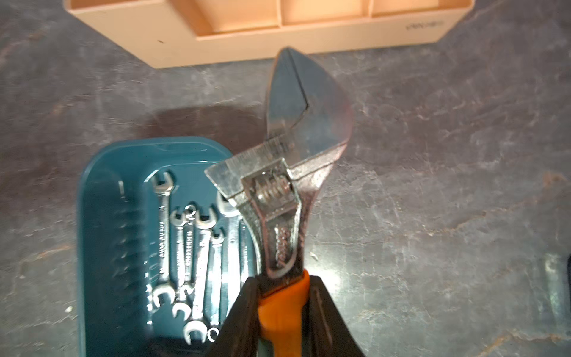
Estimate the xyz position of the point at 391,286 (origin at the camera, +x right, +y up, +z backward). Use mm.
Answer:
(120, -114, -220)

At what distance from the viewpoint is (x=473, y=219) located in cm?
21.1

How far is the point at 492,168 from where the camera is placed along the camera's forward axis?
21.0cm

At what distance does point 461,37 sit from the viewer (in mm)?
215

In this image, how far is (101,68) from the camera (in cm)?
26.2

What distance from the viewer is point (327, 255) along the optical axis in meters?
0.23

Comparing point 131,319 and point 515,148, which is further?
point 131,319

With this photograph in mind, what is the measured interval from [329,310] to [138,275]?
0.26m

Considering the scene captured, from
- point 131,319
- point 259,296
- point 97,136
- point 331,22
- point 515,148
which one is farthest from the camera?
point 97,136

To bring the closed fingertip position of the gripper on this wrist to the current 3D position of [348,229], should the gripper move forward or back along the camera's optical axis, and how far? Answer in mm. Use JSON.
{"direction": "forward", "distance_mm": 130}

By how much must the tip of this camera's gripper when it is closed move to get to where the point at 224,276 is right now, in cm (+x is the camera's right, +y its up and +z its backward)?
(-6.8, -6.0, -14.2)

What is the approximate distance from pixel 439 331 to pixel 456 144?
7.39 inches

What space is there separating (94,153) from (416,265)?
1.349 feet

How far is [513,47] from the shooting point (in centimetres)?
20.9

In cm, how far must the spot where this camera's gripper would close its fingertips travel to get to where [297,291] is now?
2.0

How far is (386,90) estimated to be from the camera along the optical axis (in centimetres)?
22.3

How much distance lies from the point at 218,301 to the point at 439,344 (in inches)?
9.78

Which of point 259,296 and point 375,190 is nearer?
point 259,296

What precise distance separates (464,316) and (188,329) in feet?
1.01

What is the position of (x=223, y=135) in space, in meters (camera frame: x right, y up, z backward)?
(-0.070, 0.046, -0.242)

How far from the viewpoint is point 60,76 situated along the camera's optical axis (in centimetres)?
26.8

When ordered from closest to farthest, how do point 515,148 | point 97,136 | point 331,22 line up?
1. point 331,22
2. point 515,148
3. point 97,136

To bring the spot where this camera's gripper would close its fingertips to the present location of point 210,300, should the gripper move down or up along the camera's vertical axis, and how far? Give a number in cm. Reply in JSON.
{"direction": "down", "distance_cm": 8.9}

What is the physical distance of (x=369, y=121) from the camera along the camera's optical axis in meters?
0.22

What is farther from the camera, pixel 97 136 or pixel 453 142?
pixel 97 136

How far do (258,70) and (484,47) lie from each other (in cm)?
24.5

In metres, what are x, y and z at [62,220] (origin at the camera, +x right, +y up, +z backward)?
(-0.293, -0.055, -0.266)
